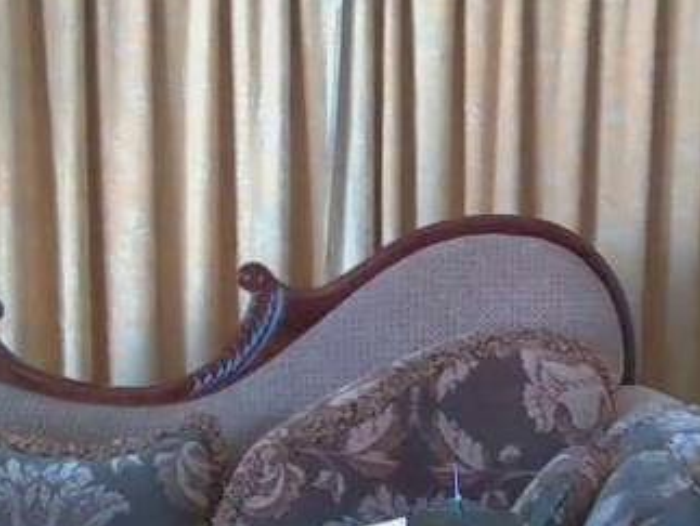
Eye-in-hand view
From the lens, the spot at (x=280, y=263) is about 7.5ft away.
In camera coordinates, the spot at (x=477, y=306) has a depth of 5.7ft.
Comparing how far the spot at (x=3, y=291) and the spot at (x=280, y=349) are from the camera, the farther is the spot at (x=3, y=291).
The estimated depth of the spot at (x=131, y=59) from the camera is 7.6ft.
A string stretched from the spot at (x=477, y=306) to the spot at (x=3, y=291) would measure 4.4ft.
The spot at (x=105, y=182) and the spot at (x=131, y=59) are 1.1ft apart.
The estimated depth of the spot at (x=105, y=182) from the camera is 7.7ft.
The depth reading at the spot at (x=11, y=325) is 7.6ft.
